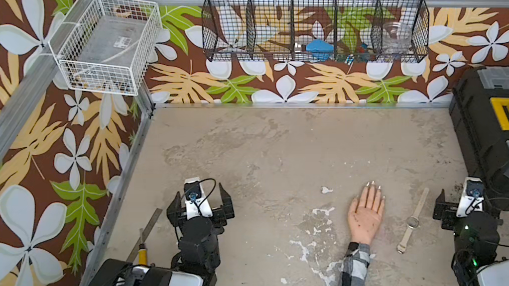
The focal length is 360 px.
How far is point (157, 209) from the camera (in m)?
0.987
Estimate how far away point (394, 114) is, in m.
1.226
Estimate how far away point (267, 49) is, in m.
1.110
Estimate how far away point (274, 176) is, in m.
1.064
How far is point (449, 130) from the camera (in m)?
1.173
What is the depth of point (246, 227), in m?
0.981
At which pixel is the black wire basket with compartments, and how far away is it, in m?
(279, 21), 1.001 m
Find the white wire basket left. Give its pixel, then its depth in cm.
(105, 45), 86.6 cm
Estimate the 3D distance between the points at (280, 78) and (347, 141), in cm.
30.2
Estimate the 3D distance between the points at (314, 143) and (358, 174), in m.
0.178
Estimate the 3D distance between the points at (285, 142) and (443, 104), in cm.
57.0
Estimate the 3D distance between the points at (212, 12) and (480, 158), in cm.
80.3
